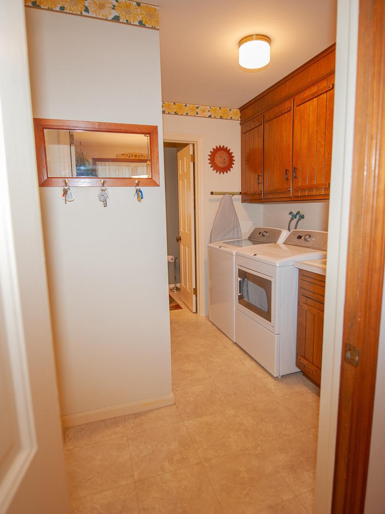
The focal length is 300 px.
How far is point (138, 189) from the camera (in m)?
1.73
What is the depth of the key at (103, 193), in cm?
169.0
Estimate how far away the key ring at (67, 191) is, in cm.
162.0
